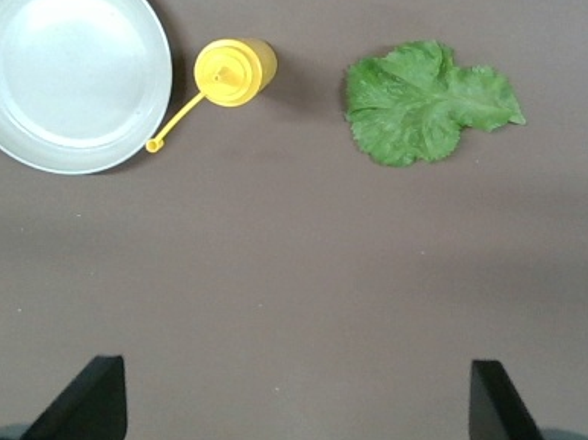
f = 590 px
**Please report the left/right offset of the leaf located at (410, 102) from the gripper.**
78 mm right

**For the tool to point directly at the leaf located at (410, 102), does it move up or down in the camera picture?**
up

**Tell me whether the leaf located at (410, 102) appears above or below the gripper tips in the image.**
above

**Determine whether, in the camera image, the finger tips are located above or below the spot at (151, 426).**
above

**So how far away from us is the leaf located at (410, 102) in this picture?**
approximately 549 mm

